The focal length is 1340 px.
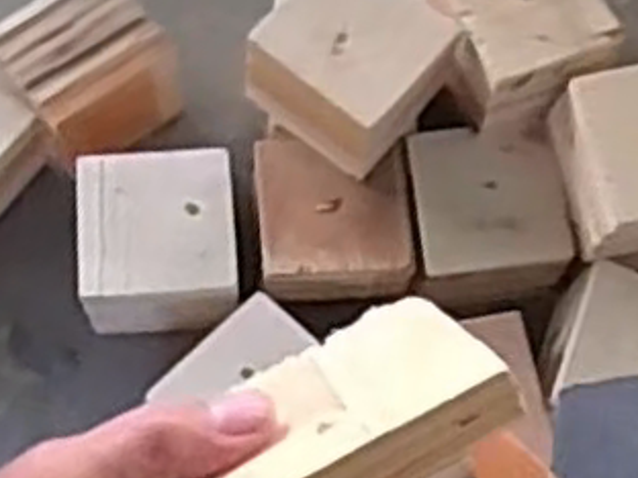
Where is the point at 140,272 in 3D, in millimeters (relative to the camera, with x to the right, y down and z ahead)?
(-105, 20, 793)

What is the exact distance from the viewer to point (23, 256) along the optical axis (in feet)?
2.858

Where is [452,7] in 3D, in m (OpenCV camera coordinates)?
(0.080, -0.138, 0.794)

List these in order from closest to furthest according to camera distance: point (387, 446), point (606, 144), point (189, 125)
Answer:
point (387, 446)
point (606, 144)
point (189, 125)

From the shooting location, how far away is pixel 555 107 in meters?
0.821

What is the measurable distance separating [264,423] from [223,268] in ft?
1.410

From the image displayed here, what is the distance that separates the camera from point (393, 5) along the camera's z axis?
2.547 ft

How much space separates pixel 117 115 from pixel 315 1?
0.535 feet

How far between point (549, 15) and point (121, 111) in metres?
0.278

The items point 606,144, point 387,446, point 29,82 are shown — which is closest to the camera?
point 387,446

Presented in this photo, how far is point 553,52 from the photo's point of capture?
783 mm

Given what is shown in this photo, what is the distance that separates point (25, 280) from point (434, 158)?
0.272 m

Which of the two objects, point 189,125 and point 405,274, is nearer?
point 405,274

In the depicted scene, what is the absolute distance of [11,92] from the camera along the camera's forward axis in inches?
33.05

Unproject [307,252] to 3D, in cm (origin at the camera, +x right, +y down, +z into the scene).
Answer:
(-0.7, 0.8, 81.2)

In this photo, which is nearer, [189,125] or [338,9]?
[338,9]

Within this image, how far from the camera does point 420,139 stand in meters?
0.835

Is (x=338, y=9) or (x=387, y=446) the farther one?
(x=338, y=9)

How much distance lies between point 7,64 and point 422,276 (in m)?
0.291

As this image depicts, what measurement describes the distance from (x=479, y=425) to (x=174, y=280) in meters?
0.457

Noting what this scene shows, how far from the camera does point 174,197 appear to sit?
0.806 meters

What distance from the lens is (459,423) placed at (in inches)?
14.19

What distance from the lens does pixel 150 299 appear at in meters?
0.815
